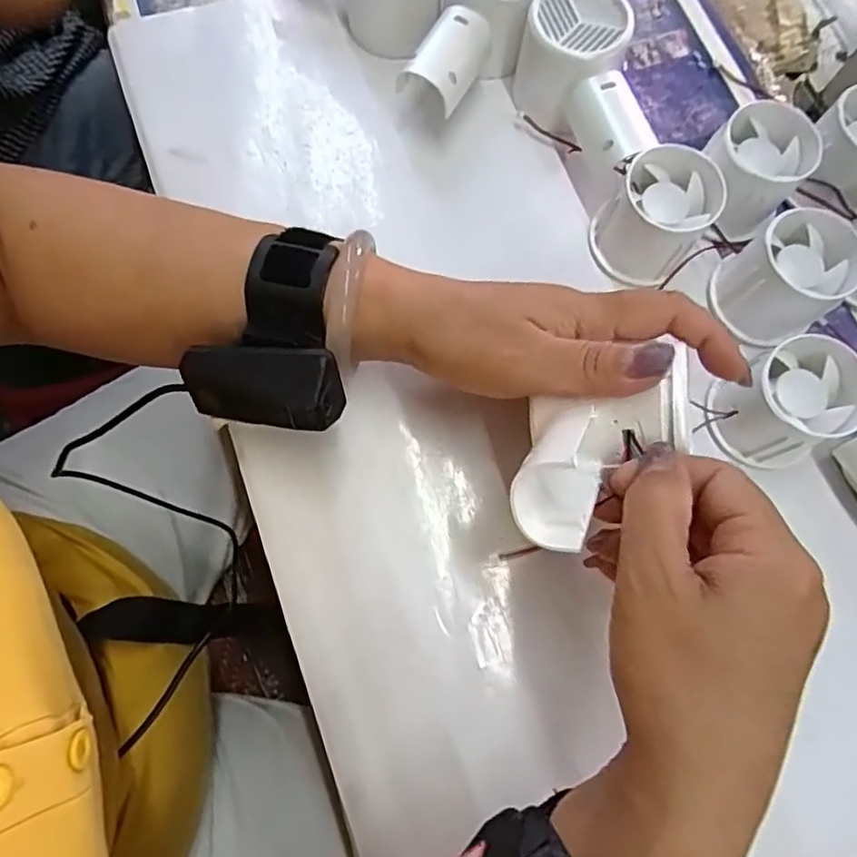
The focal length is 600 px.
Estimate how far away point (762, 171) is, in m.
0.31
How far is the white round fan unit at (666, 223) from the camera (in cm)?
32.7
